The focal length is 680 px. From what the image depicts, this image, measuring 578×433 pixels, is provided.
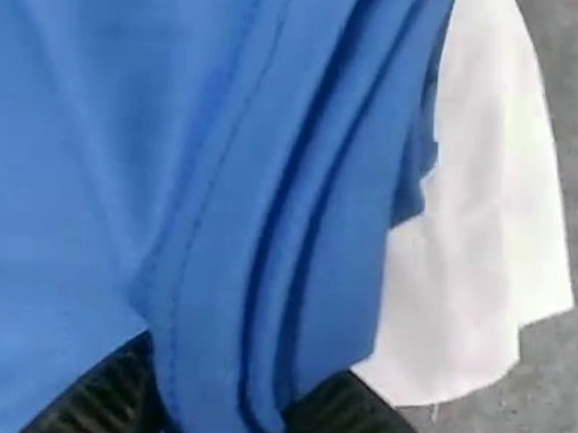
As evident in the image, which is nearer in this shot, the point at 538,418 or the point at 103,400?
the point at 103,400

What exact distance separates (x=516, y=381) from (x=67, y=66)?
187 millimetres

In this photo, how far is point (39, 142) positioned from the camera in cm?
16.0

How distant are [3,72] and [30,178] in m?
0.025

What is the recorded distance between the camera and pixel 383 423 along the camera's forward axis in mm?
103

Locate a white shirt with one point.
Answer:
[472,247]

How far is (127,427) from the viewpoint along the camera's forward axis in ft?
0.333

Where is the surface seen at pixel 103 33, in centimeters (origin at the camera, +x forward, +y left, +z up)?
(15.3, 4.1, 4.1)

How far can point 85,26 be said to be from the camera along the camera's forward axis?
6.00 inches

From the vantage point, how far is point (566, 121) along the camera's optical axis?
23.7 centimetres

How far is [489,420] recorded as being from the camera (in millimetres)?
248

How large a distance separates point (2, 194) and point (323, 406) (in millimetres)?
99

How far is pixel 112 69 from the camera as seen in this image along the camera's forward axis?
0.153 m

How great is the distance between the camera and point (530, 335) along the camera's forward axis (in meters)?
0.247

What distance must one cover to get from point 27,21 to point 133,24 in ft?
0.080

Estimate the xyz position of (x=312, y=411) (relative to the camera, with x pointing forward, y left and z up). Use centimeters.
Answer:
(10.9, -0.4, -3.2)
